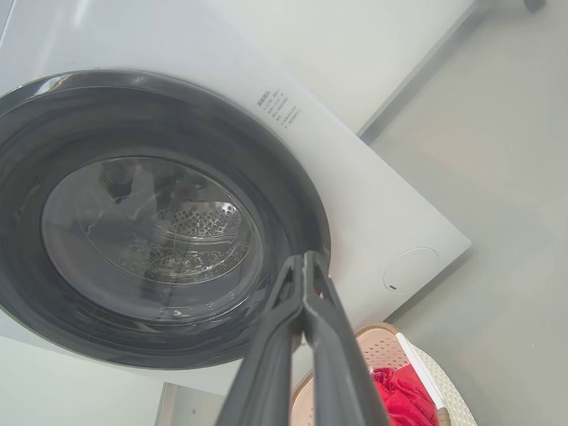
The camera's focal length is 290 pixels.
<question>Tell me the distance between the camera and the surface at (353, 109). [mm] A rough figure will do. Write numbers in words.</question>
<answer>Eight hundred ninety-seven millimetres.</answer>
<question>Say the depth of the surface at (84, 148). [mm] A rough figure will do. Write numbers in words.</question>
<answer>Three hundred thirty-three millimetres.</answer>
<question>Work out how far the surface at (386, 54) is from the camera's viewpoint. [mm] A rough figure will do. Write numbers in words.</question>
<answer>Eight hundred thirty-eight millimetres.</answer>
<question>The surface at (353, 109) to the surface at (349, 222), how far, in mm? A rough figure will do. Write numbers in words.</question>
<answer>Five hundred seventy-eight millimetres.</answer>
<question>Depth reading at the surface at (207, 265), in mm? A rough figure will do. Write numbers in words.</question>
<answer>Five hundred millimetres.</answer>
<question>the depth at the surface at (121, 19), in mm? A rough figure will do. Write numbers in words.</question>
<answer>Two hundred eighty-one millimetres.</answer>
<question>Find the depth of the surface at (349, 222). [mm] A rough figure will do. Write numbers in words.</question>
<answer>Four hundred thirty-five millimetres.</answer>
